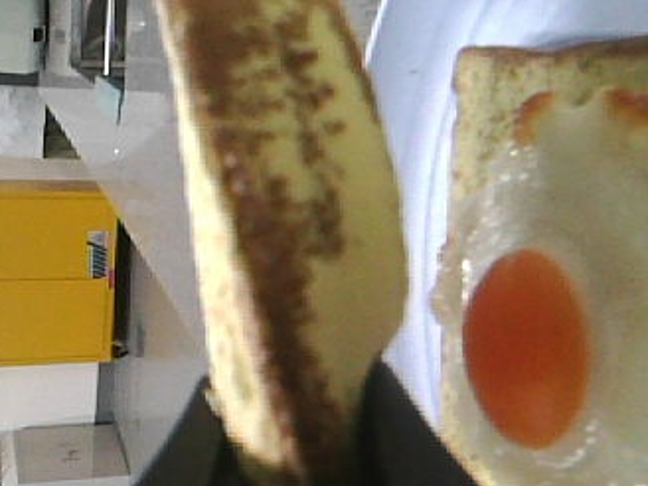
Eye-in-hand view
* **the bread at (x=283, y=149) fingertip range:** 4.2cm
